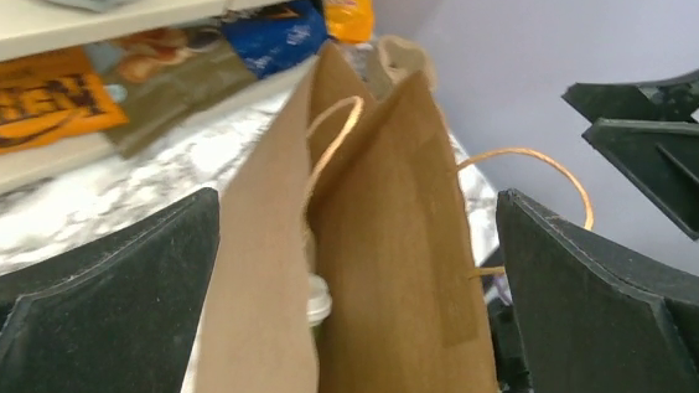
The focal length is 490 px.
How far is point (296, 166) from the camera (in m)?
0.31
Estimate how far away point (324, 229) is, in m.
0.52
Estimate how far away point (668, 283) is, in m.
0.07
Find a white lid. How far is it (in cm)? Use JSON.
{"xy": [319, 305], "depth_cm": 43.8}
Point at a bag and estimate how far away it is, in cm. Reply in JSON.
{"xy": [404, 344], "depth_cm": 37.1}
